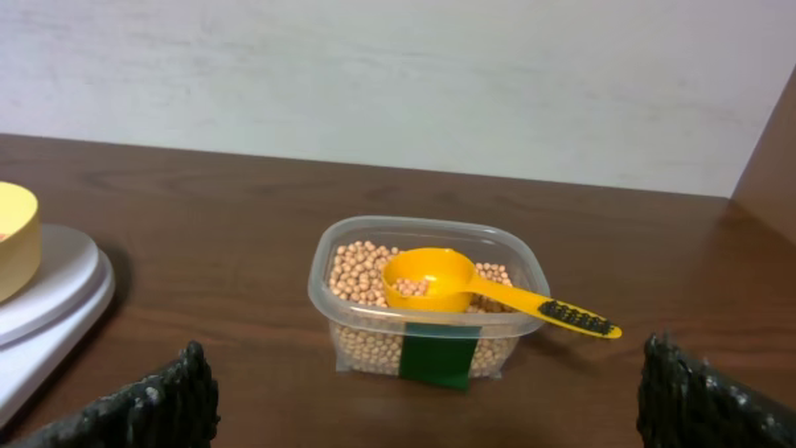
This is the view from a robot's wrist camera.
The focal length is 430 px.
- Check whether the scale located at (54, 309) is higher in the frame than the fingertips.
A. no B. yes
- B
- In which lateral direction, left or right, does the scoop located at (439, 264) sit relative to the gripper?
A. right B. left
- A
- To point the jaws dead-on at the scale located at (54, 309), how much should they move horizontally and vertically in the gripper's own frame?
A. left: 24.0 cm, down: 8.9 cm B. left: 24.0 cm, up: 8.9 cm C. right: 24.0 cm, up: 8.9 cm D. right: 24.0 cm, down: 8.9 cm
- A
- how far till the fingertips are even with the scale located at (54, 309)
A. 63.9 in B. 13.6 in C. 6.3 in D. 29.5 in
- C
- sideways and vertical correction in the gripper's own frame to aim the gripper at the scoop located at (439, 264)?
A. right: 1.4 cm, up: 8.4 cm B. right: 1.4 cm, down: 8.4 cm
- B
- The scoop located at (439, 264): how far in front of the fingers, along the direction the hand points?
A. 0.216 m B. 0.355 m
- A
